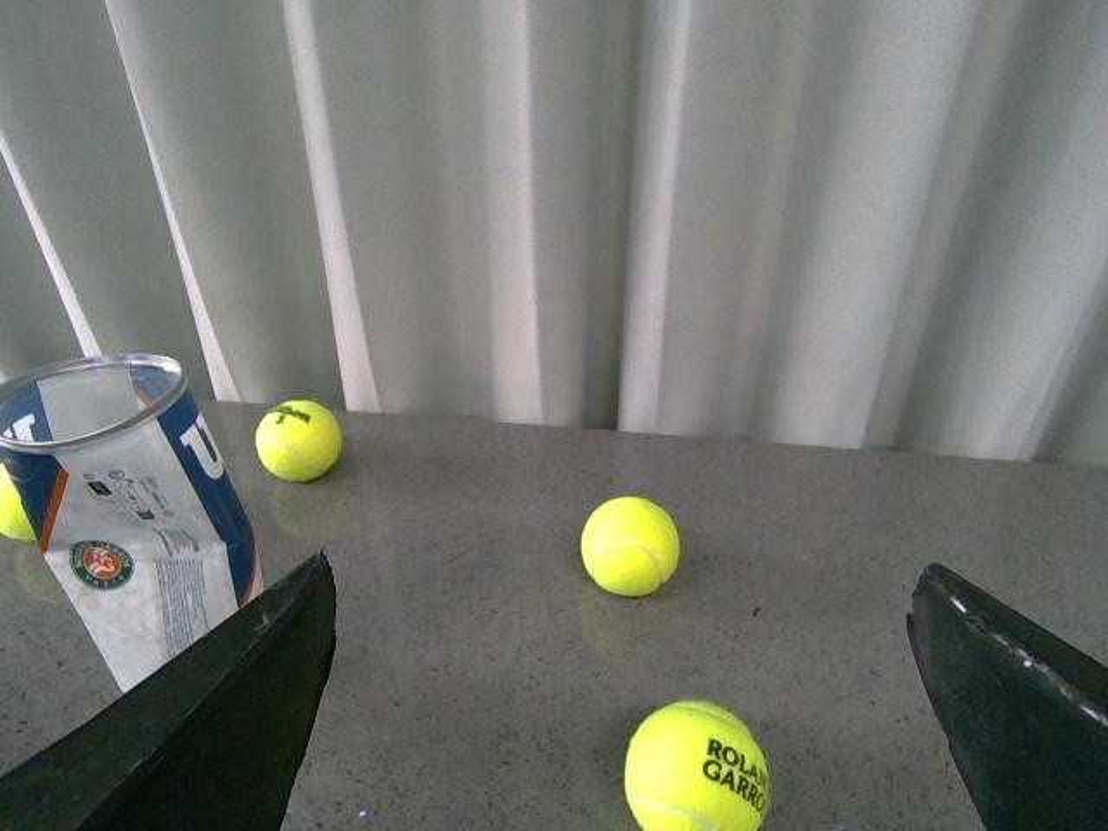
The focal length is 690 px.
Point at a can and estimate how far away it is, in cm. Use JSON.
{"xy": [109, 454], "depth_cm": 25.4}
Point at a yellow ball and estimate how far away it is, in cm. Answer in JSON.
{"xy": [698, 774], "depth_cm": 30.1}
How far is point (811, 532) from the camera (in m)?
0.545
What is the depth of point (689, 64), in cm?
49.4
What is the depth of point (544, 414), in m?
0.677
